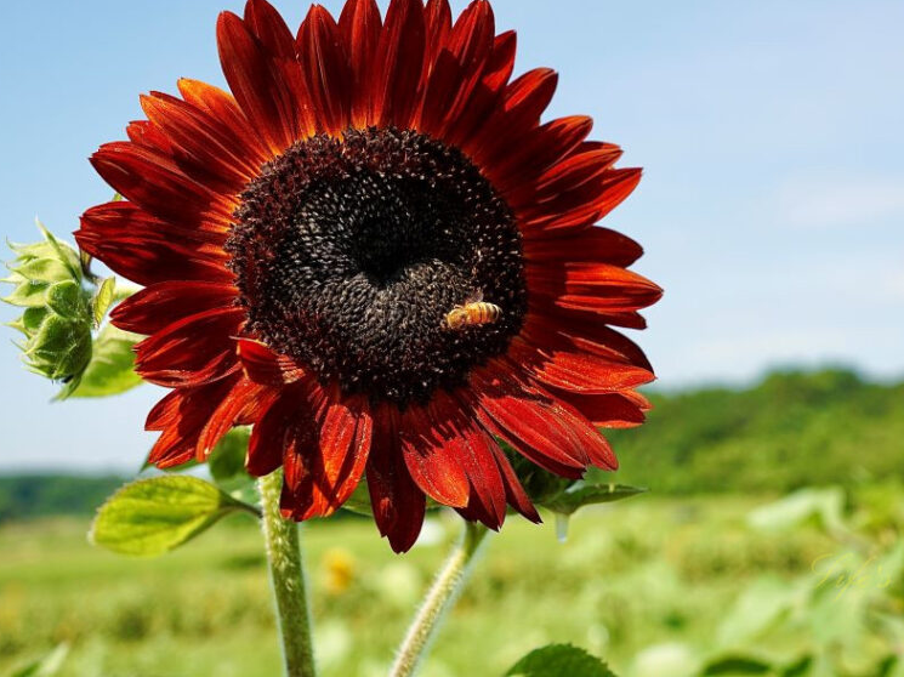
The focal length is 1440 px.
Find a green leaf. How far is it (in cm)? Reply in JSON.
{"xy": [159, 515], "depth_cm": 36.8}
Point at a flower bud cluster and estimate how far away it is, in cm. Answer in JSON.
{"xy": [51, 308], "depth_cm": 32.6}
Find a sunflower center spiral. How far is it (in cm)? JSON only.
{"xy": [376, 262], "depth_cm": 34.4}
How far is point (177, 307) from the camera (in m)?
0.319
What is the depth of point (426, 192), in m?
0.348
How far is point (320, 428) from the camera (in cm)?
31.7
